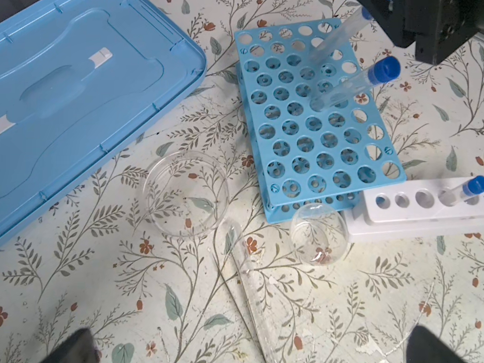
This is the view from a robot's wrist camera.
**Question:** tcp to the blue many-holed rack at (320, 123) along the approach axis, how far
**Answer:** In the gripper's forward direction, the gap from the tips to the blue many-holed rack at (320, 123) measures 23.7 centimeters.

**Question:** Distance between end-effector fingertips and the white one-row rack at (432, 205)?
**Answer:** Distance from the claw tips to the white one-row rack at (432, 205) is estimated at 26.5 centimeters.

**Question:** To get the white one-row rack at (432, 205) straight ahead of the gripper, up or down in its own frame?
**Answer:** For pointing at the white one-row rack at (432, 205), the required vertical shift in the tool frame is down.

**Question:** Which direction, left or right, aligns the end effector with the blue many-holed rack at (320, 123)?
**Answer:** Aligning the TCP with the blue many-holed rack at (320, 123) requires a shift to the right.

